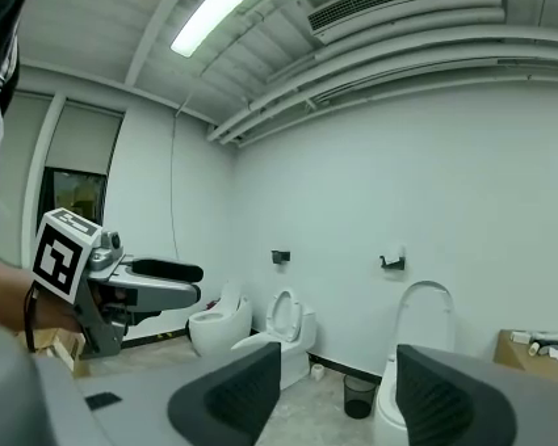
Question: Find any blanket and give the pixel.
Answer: Not in the image

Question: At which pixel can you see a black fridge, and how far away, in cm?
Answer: Can't see any black fridge

Question: What's the z-distance of the surface at (248, 255) from the camera?
Answer: 254 cm

Question: What's the camera depth reading for the lid seen at (427, 314)?
Answer: 90 cm

